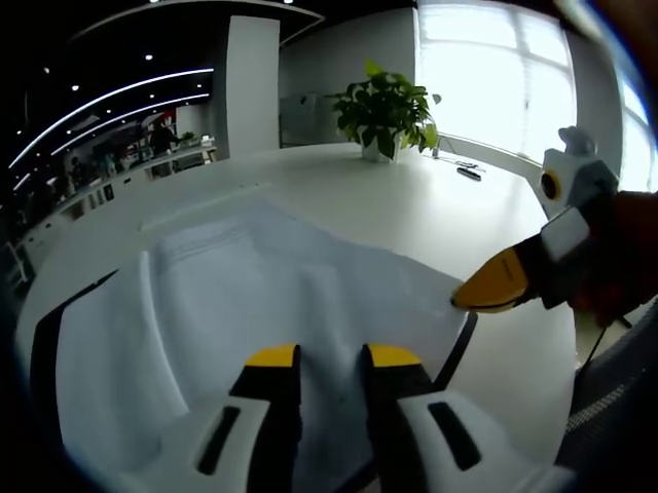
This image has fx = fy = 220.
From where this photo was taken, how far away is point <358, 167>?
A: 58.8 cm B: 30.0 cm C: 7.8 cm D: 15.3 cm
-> A: 58.8 cm
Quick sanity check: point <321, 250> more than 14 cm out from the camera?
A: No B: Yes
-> B: Yes
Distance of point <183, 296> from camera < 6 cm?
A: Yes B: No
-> B: No
